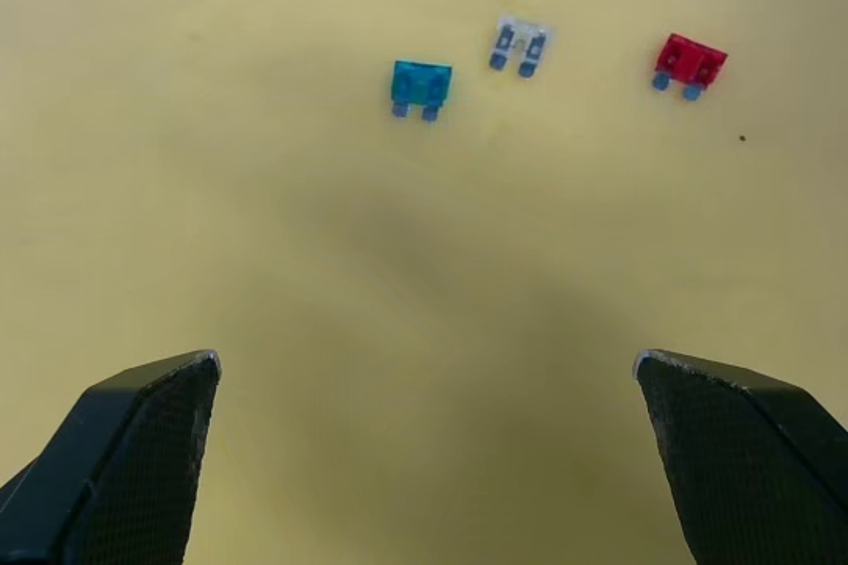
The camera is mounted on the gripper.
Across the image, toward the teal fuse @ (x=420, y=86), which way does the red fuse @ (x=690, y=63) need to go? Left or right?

left

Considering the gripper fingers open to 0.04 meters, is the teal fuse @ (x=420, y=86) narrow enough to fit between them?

yes

